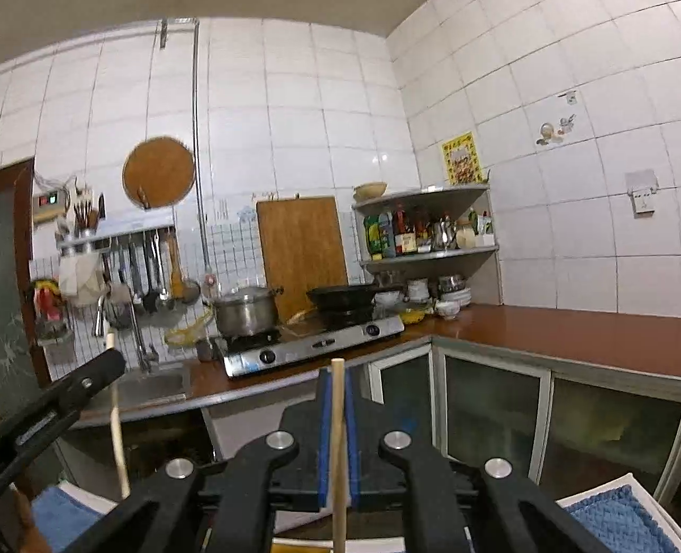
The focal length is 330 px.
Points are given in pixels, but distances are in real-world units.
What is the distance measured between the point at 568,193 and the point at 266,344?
1.411 m

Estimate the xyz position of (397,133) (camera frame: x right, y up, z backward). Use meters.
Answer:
(0.375, 0.939, -1.975)

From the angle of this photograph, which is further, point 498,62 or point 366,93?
point 366,93

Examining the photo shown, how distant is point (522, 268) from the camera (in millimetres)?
1451

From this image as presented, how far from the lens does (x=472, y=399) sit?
1144 mm

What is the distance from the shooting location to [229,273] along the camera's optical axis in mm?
1488

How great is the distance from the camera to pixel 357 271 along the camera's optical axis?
1.807 meters

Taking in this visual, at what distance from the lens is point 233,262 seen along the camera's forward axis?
1.499m

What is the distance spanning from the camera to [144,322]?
4.161 feet

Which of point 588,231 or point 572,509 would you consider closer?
point 572,509

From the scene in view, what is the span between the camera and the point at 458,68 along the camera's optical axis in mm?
1520

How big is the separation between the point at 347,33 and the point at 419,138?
94.8cm

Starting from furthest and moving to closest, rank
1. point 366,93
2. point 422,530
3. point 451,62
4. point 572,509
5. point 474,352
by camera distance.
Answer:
point 366,93, point 451,62, point 474,352, point 572,509, point 422,530

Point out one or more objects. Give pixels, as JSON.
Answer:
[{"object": "blue woven cloth", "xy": [626, 527]}]

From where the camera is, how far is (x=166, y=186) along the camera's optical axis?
4.382ft

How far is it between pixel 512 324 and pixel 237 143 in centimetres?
154.3

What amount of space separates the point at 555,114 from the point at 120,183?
2037 mm

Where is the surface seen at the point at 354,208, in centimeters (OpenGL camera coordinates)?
(8.0, 38.1, -179.6)
